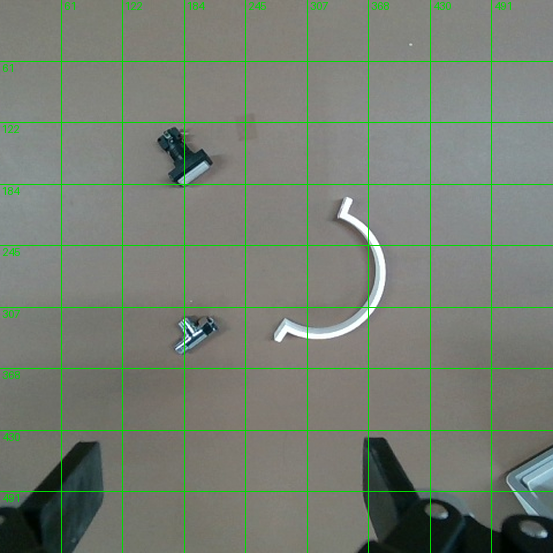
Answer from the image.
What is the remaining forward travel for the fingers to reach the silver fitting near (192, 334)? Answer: 38.6 cm
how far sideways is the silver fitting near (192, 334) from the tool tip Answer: left 7.8 cm
